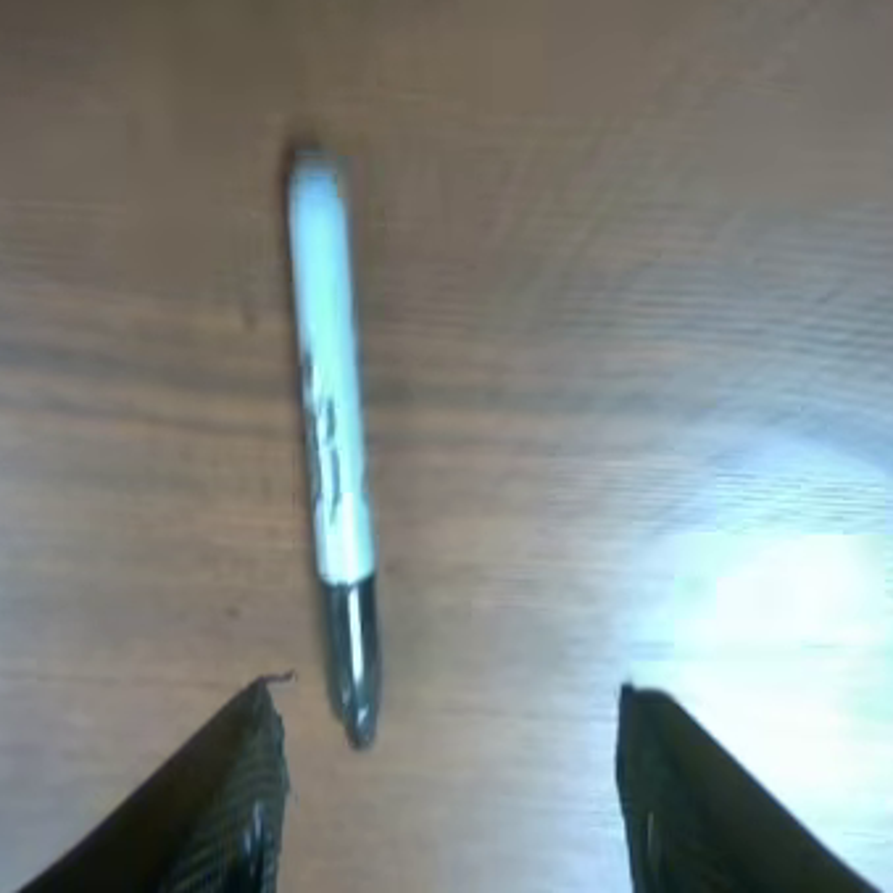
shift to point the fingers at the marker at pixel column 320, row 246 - Left by 1.0in, up by 1.3in
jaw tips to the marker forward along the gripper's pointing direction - 3.6in
